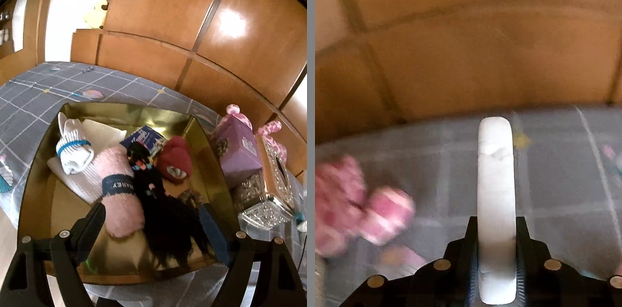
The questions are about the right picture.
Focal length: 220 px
[request] check: width of the white bar at [496, 187] < 1.2 in? Answer yes or no.
[reply] yes
[request] distance camera the white bar at [496, 187]
(Unit: inches) Reply in plain English.
[reply] Its depth is about 4 in.
